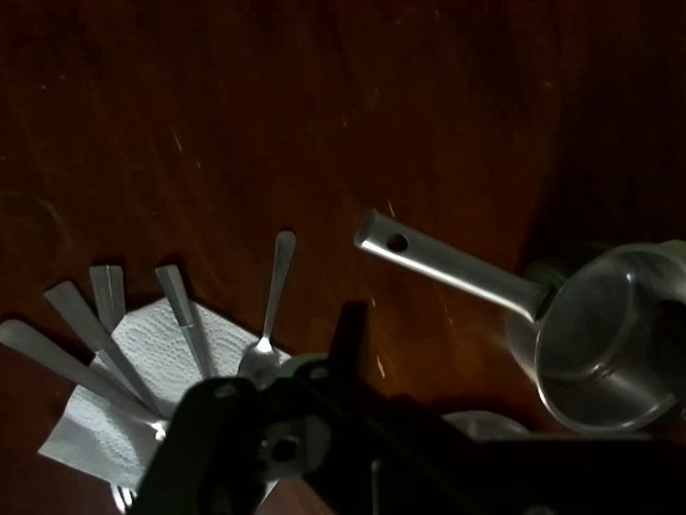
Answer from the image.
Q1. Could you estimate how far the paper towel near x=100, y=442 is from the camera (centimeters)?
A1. 37.3 cm

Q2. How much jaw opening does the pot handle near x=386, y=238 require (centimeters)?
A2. 2.2 cm

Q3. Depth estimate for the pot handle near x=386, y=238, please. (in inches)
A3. 11.4 in

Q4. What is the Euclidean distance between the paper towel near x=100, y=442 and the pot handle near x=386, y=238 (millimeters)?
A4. 264 mm

